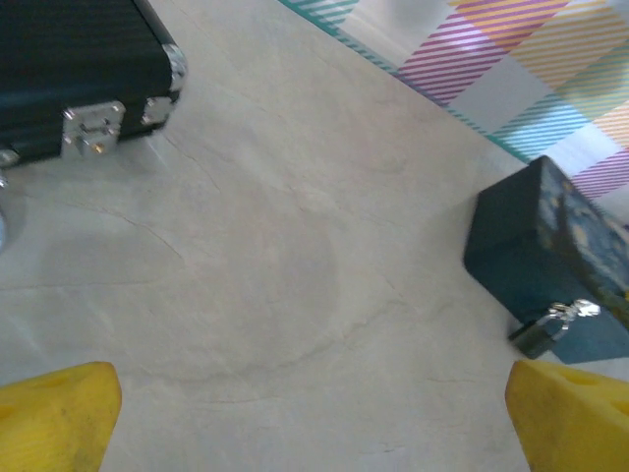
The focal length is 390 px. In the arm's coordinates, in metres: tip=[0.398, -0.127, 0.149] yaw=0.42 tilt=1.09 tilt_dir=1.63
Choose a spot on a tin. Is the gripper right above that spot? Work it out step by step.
Tin: at (536, 247)
Where the gripper would land: (166, 421)
Offset right in the image ≈ 0.256 m
Offset up in the image ≈ 0.133 m
Image right, in the arm's axes = (cos(yaw), sin(yaw)) = (cos(0.42), sin(0.42)) = (0.913, 0.408)
Image up, in the arm's axes = (-sin(yaw), cos(yaw)) = (-0.408, 0.913)
Move = offset right × image right + offset up × image up = 0.256 × (0.913, 0.408) + 0.133 × (-0.408, 0.913) = (0.179, 0.226) m
Goal = tip + move = (0.398, -0.127) + (0.179, 0.226) = (0.577, 0.099) m
Distance to move = √(0.179² + 0.226²) = 0.288 m
Lined up (within 0.02 m)? 0.288 ≥ 0.02, so no
